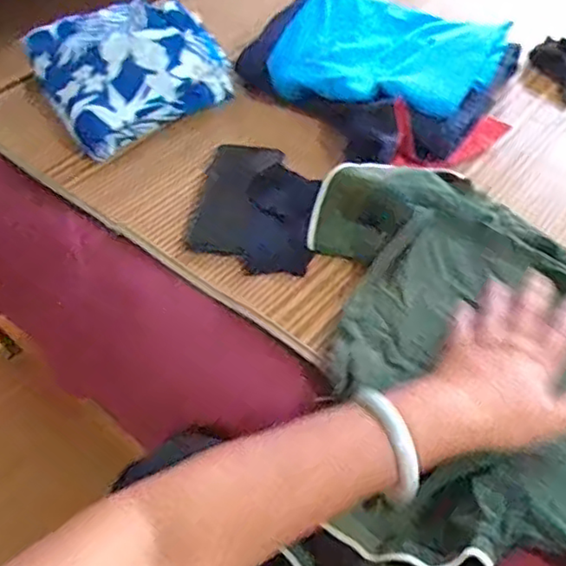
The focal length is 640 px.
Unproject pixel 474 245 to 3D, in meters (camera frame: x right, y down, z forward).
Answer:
(0.176, -0.035, 0.589)

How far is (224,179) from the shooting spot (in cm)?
69.1

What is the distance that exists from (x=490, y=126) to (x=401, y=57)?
0.132 m

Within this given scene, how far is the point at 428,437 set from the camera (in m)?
0.428

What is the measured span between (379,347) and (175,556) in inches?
9.43

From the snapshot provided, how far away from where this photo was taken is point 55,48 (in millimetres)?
741

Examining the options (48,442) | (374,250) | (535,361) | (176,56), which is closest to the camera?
(535,361)

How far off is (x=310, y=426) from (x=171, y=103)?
1.419ft

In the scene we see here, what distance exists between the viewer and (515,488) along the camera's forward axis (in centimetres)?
45.3

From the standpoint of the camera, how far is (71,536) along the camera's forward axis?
0.353 m

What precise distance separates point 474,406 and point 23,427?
798 millimetres

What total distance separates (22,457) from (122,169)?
21.69 inches

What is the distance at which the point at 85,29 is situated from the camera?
28.42 inches

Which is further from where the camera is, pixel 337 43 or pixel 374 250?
pixel 337 43

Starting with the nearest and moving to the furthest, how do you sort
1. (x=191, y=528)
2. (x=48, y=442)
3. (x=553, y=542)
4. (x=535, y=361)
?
(x=191, y=528)
(x=553, y=542)
(x=535, y=361)
(x=48, y=442)

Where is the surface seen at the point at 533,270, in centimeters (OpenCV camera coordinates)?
(22.1, -1.1, 56.7)

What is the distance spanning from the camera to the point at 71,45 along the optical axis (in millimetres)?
725

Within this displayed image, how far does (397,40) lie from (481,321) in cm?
41.2

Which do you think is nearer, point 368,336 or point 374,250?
point 368,336

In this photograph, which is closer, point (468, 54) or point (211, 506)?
point (211, 506)

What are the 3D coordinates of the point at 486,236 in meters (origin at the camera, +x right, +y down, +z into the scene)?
(0.188, -0.044, 0.593)

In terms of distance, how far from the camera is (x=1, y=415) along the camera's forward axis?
3.358 ft

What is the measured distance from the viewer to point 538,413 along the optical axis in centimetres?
46.2
